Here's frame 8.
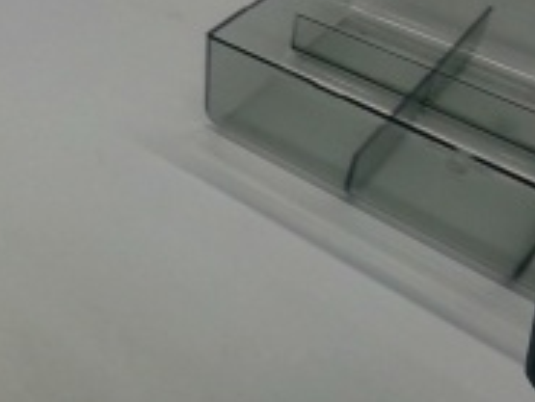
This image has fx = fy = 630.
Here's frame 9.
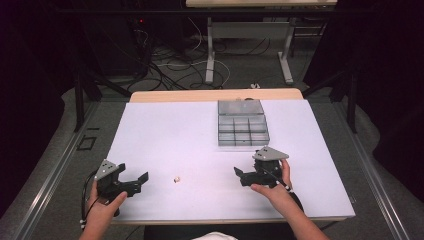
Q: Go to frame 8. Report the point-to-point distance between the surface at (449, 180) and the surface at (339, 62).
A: 0.099 m
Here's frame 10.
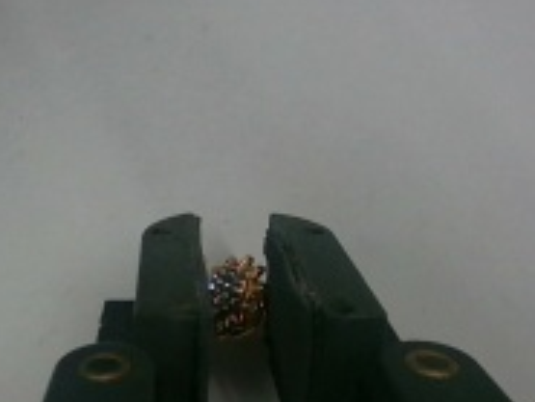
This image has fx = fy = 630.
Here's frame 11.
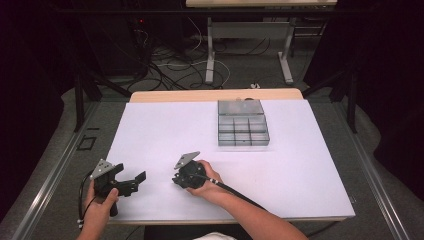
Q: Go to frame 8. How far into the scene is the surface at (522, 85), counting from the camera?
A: 0.282 m
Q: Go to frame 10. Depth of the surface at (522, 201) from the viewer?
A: 0.131 m
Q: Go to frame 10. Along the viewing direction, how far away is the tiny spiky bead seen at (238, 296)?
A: 0.094 m
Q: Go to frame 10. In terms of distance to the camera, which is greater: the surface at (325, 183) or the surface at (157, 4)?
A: the surface at (157, 4)
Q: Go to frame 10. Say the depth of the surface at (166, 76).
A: 0.145 m
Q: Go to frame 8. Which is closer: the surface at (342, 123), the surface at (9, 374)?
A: the surface at (9, 374)
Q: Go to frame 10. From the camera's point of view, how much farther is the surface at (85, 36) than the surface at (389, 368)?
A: 0.082 m
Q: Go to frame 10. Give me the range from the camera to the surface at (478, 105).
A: 0.144 m
